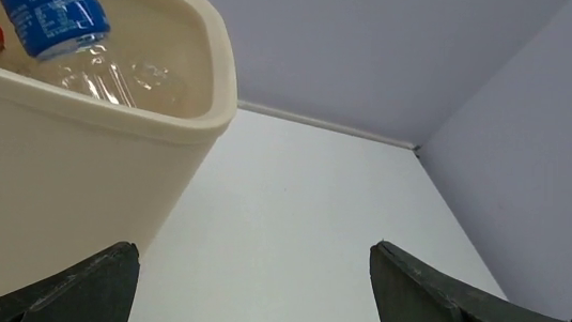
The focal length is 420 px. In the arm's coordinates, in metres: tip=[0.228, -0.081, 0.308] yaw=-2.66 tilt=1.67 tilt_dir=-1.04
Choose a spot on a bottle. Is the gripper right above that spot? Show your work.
Bottle: pixel (57, 14)
Going straight down, the gripper lands: below the image
Offset right in the image ≈ -0.128 m
Offset up in the image ≈ 0.200 m
Image right, in the arm's axes = (cos(yaw), sin(yaw)) = (cos(-2.66), sin(-2.66)) = (-0.886, -0.463)
Image up, in the arm's axes = (-sin(yaw), cos(yaw)) = (0.463, -0.886)
Move = offset right × image right + offset up × image up = -0.128 × (-0.886, -0.463) + 0.200 × (0.463, -0.886) = (0.206, -0.118) m
New position = tip + move = (0.228, -0.081) + (0.206, -0.118) = (0.434, -0.199) m
Length of the move = √(0.206² + (-0.118)²) = 0.237 m
Lined up (within 0.02 m)? 0.237 ≥ 0.02, so no
